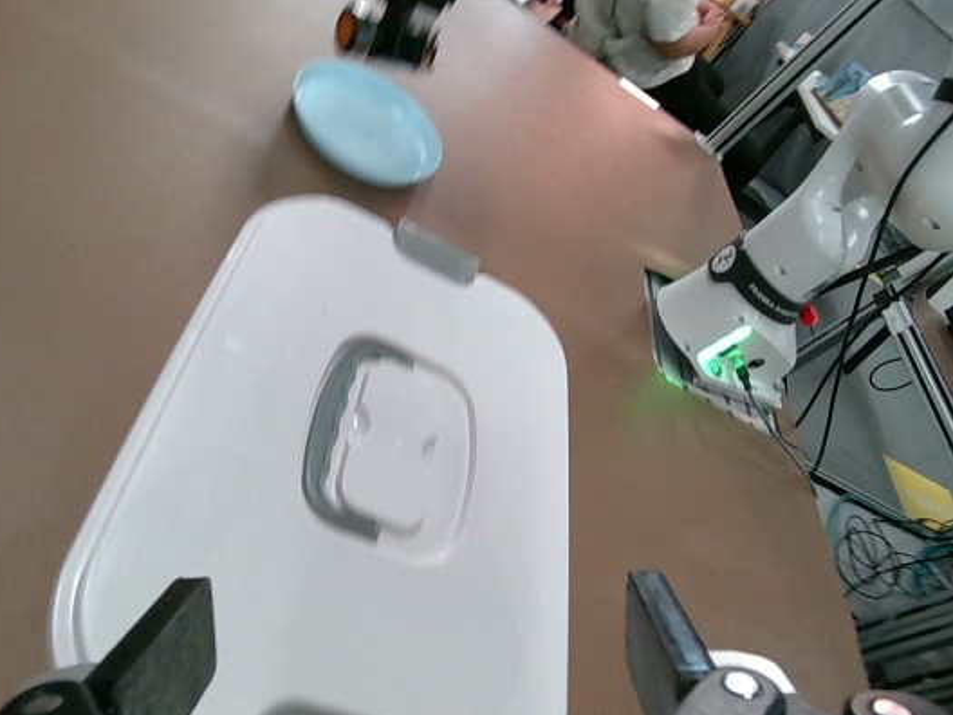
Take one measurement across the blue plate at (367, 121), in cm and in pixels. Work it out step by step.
Physical size ~ 18.7 cm
Opposite edges: (297, 73), (430, 176)
Apparent size = sqrt((430 - 297)**2 + (176 - 73)**2) = 168 px
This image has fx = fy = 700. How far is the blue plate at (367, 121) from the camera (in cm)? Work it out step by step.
Distance from the camera = focal length * physical size / apparent size = 700 * 18.7 / 168 = 77.9 cm
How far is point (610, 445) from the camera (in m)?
0.743
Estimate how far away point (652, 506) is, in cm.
72.2
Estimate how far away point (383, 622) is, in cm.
31.1
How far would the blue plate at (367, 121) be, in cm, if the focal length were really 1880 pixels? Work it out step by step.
Distance from the camera = focal length * physical size / apparent size = 1880 * 18.7 / 168 = 209.3 cm
